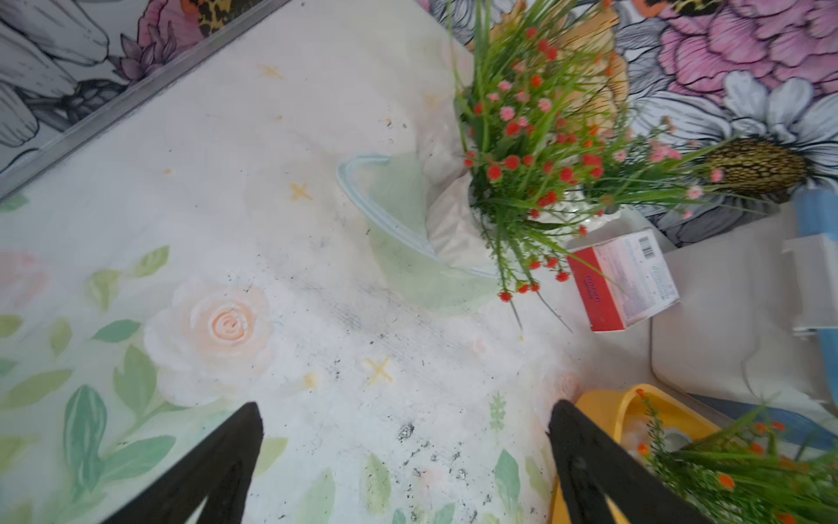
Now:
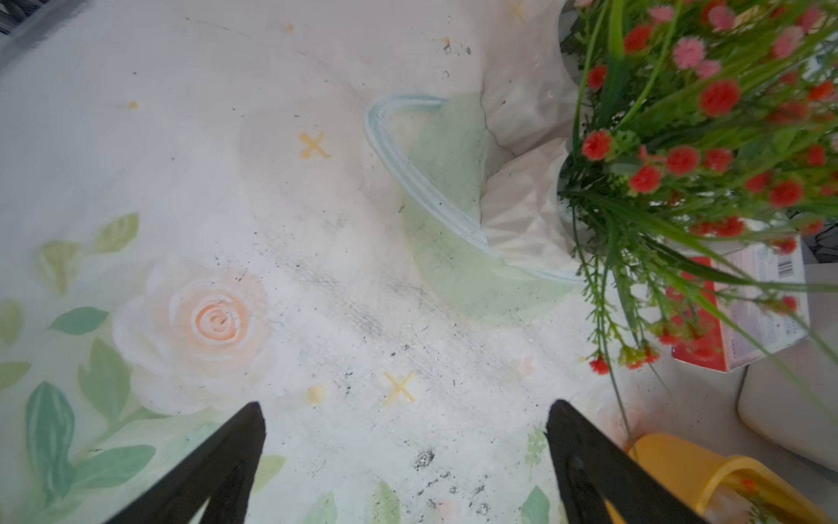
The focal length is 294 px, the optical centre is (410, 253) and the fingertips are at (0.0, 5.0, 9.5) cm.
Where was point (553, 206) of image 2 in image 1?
[468, 210]
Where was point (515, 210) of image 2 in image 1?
[446, 220]
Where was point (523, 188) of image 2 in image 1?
[449, 204]
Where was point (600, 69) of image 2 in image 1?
[474, 125]
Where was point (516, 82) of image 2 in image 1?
[436, 141]
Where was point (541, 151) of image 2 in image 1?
[457, 179]
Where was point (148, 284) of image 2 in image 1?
[174, 299]
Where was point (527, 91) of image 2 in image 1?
[443, 145]
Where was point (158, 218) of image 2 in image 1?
[184, 249]
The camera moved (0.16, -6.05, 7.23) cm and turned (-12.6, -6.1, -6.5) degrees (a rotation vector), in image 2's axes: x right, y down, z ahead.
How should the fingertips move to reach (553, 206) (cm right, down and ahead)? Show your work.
Match in image 1: (468, 210)
Lens distortion: small
Without the rotation = (468, 210) rotated by (12.6, 6.1, 6.5) degrees = (515, 148)
Parallax in y = 148 - 206 = -58 px
Pixels from centre = 148 - 253 = -105 px
Depth = (focal length * move down - pixels from centre * move ahead) / parallax = (294 * (-6.05) - (-105) * 7.23) / (-58) = (-1778.7 - (-759.15)) / (-58) = -1019.55 / (-58) = 17.6 cm
Right of the camera = (x - centre x) * depth / focal length = (553 - 410) * 17.6 / 294 = 8.6 cm
Down from the camera = (y - centre y) * depth / focal length = (206 - 253) * 17.6 / 294 = -2.8 cm
Offset = (right, down, depth) - fingertips = (8.6, -2.8, 17.6) - (0.0, 5.0, 9.5) = (8.6, -7.8, 8.1) cm
If I closed now, would that point be between the fingertips? no
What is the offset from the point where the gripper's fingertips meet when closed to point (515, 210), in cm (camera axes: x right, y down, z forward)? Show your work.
Match in image 1: (446, 220)
Lens distortion: small
Without the rotation = (446, 220) rotated by (12.6, 6.1, 6.5) degrees = (489, 157)
Parallax in y = 157 - 210 = -53 px
Pixels from centre = 157 - 253 = -96 px
Depth = (focal length * move down - pixels from centre * move ahead) / parallax = (294 * (-6.05) - (-96) * 7.23) / (-53) = (-1778.7 - (-694.08)) / (-53) = -1084.62 / (-53) = 20.5 cm
Right of the camera: about 7.4 cm
Down from the camera: about -2.8 cm
Offset = (right, down, depth) - fingertips = (7.4, -2.8, 20.5) - (0.0, 5.0, 9.5) = (7.4, -7.8, 11.0) cm
If I closed now, would that point be between the fingertips? no
